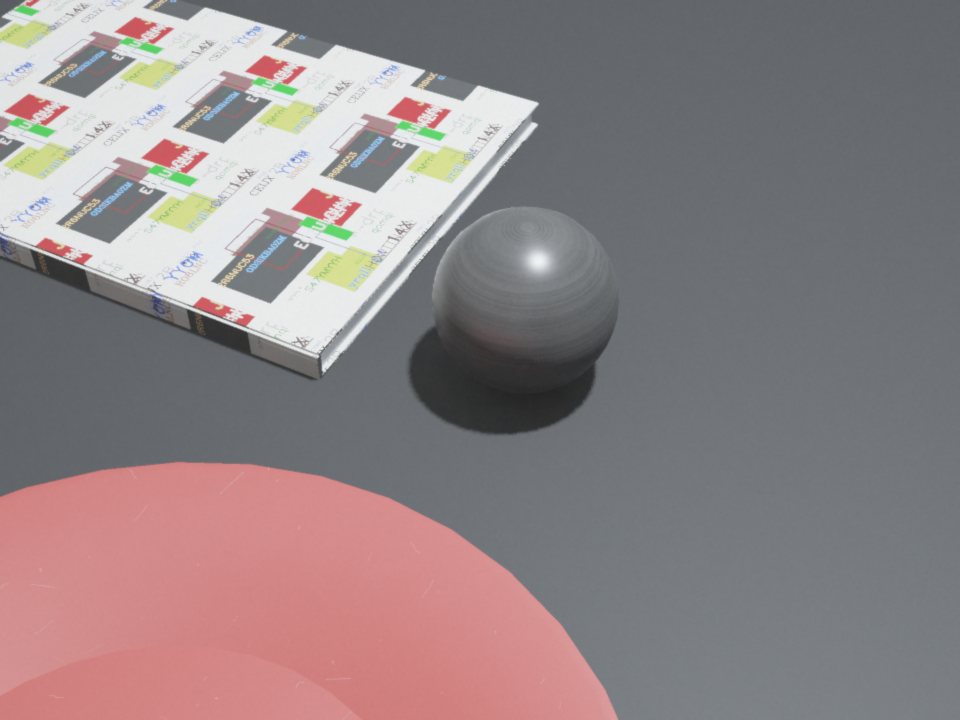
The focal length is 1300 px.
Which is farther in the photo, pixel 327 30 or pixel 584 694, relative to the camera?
pixel 327 30

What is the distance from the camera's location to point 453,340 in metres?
0.383

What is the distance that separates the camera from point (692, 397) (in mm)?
406

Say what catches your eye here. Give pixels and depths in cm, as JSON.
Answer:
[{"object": "ball", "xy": [525, 300], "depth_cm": 36.8}]

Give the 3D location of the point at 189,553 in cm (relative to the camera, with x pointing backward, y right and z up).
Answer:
(-34.9, -7.8, -5.2)

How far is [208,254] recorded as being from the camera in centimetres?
44.0

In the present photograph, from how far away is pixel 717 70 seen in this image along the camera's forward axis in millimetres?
540

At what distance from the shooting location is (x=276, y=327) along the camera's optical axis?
16.29 inches

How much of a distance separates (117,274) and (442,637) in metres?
0.181

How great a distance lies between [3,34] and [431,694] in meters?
0.362

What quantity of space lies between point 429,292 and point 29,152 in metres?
0.164

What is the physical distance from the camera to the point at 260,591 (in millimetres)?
343

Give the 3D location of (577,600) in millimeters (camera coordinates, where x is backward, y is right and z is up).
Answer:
(-352, 26, -65)

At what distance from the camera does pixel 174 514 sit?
0.355 m

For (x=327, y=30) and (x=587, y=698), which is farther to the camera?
(x=327, y=30)

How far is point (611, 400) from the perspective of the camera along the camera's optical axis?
1.329ft

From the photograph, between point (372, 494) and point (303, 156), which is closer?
point (372, 494)

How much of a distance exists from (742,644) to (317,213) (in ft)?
0.693
